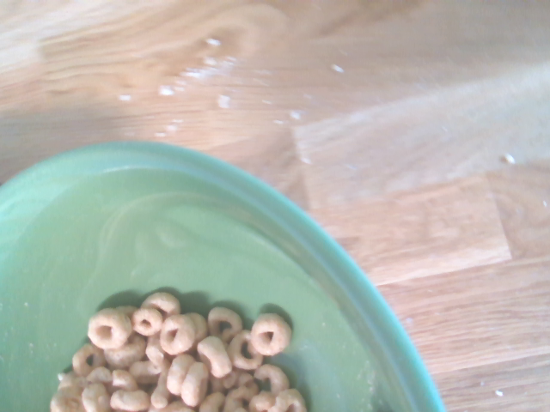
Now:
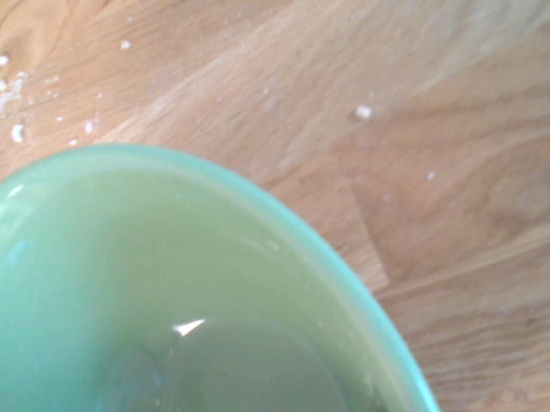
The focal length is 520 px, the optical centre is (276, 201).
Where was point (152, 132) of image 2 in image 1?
[350, 132]
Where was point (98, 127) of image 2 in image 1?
[303, 117]
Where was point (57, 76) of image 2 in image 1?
[267, 71]
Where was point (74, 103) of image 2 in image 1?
[281, 95]
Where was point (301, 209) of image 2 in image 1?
[459, 205]
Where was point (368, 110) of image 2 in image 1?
[512, 158]
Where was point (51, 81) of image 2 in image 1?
[261, 73]
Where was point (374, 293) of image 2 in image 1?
[501, 262]
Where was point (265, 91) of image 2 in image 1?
[444, 129]
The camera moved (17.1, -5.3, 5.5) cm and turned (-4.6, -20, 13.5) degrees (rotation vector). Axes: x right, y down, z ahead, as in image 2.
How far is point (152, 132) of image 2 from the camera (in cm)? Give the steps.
In image 1: (350, 132)
Lens distortion: small
With the camera's turn undone = (350, 132) rotated by (4.6, 20, -13.5) degrees = (528, 37)
Parallax in x = 528 - 152 = 376 px
Pixels from centre = 528 - 276 = 252 px
Depth = (focal length × move right - pixels from centre × move ahead) / parallax = (520 × 17.1 - 252 × 5.5) / 376 = (8892 - 1386) / 376 = 7506 / 376 = 20.0 cm
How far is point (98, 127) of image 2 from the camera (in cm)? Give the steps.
In image 1: (303, 117)
Lens distortion: small
With the camera's turn undone = (303, 117) rotated by (4.6, 20, -13.5) degrees = (468, 38)
Parallax in x = 468 - 98 = 370 px
Pixels from centre = 468 - 276 = 192 px
Depth = (focal length × move right - pixels from centre × move ahead) / parallax = (520 × 17.1 - 192 × 5.5) / 370 = (8892 - 1056) / 370 = 7836 / 370 = 21.2 cm
